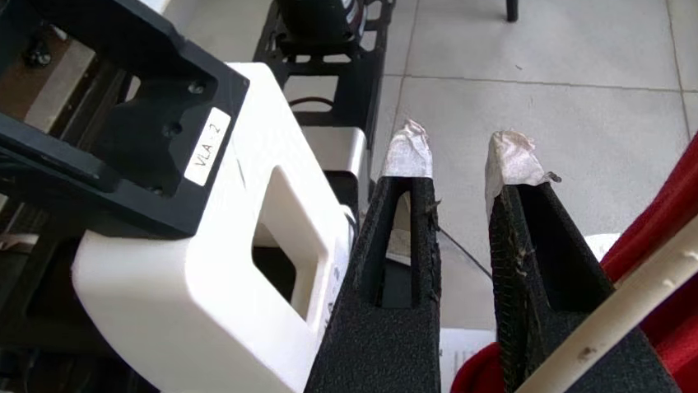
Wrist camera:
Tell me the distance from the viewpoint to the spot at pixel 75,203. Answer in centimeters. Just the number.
23.4

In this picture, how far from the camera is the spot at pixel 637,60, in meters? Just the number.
1.131

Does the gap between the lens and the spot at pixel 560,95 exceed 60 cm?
Yes

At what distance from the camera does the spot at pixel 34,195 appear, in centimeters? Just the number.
23.1

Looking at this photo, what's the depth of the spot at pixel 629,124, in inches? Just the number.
41.4

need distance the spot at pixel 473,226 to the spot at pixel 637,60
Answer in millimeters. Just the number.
568

